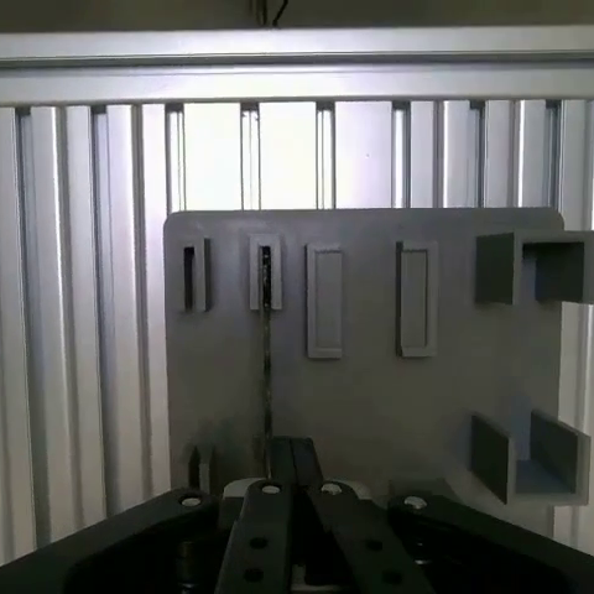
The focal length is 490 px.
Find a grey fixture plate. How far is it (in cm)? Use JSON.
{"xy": [390, 353], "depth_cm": 25.4}
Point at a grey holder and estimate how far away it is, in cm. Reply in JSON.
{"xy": [555, 473], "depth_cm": 23.7}
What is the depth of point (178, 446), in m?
0.259
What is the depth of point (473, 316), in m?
0.253
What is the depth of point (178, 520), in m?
0.094
